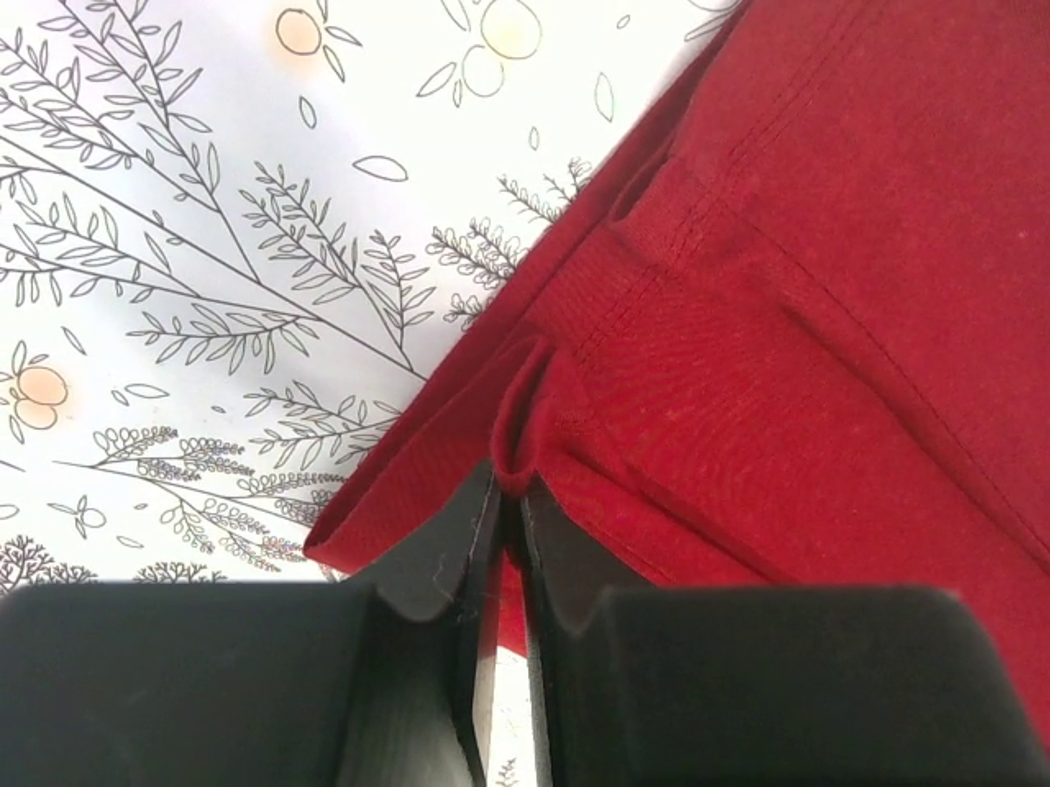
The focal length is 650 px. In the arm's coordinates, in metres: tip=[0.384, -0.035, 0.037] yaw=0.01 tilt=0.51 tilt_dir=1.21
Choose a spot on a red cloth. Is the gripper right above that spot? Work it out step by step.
Red cloth: at (766, 359)
Spot straight below the gripper: (506, 477)
Offset right in the picture ≈ 0.073 m
Offset up in the picture ≈ 0.018 m
Picture right, in the arm's axes = (cos(yaw), sin(yaw)) = (cos(0.01), sin(0.01)) = (1.000, 0.010)
Picture up, in the arm's axes = (-sin(yaw), cos(yaw)) = (-0.010, 1.000)
Move = offset right * picture right + offset up * picture up = 0.073 * (1.000, 0.010) + 0.018 * (-0.010, 1.000) = (0.073, 0.019) m
Target = tip + move = (0.384, -0.035) + (0.073, 0.019) = (0.457, -0.016) m
Length of the move = sqrt(0.073^2 + 0.019^2) = 0.075 m
Lined up (within 0.02 m)? 0.075 >= 0.02, so no
